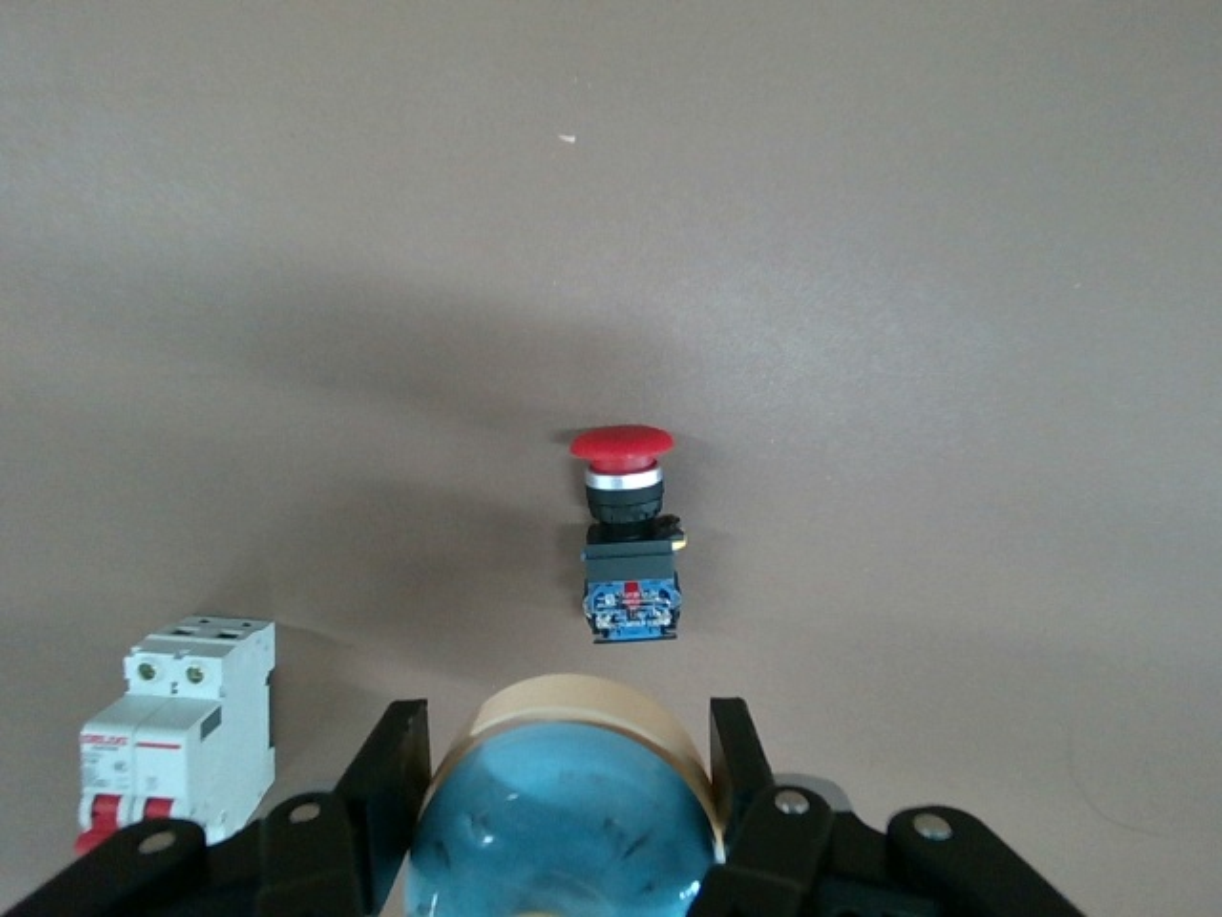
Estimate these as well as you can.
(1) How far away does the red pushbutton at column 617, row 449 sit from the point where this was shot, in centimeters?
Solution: 26.2 centimeters
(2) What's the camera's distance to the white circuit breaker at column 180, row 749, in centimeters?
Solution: 24.6 centimeters
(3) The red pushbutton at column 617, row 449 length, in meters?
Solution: 0.036 meters
